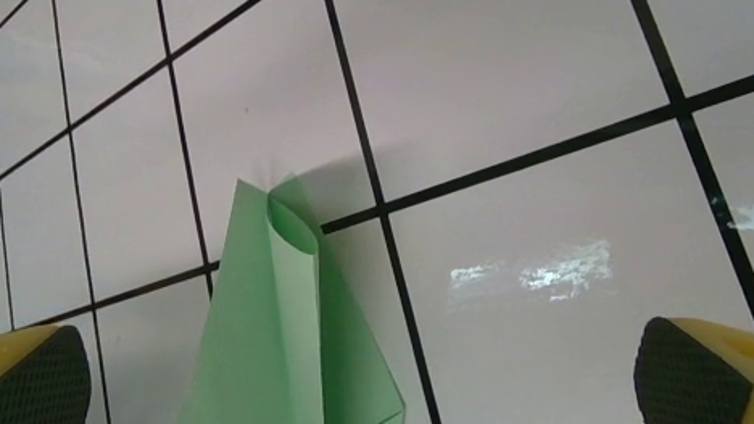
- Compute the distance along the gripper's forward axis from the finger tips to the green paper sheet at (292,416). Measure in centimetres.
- 8.8 cm
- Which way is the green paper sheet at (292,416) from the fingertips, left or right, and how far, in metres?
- Left by 0.022 m
